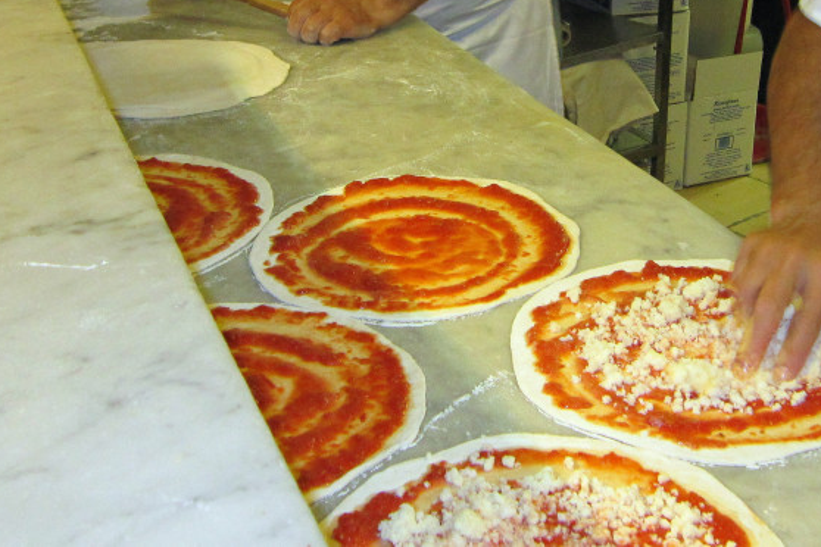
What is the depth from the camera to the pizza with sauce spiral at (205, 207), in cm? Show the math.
Edges: (150, 156), (208, 270)
True span across the line of sight: about 18.1 cm
Span in the image = sqrt((208 - 150)^2 + (270 - 156)^2) = 128 px
Focal length: about 1050 px
Distance = focal length * true span / span in the image = 1050 * 18.1 / 128 = 148.5 cm
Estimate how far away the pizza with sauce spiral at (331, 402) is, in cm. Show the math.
Edges: (218, 304), (317, 499)
True span across the line of sight: about 22.9 cm
Span in the image = sqrt((317 - 218)^2 + (499 - 304)^2) = 219 px
Distance = focal length * true span / span in the image = 1050 * 22.9 / 219 = 109.8 cm
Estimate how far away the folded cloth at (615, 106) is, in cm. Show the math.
Edges: (562, 69), (608, 143)
True span across the line of sight: about 29.0 cm
Span in the image = sqrt((608 - 562)^2 + (143 - 69)^2) = 87 px
Distance = focal length * true span / span in the image = 1050 * 29.0 / 87 = 350.0 cm
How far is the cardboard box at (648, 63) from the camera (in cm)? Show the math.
Edges: (674, 13), (674, 104)
True span across the line of sight: about 32.7 cm
Span in the image = 104 - 13 = 91 px
Distance = focal length * true span / span in the image = 1050 * 32.7 / 91 = 377.3 cm
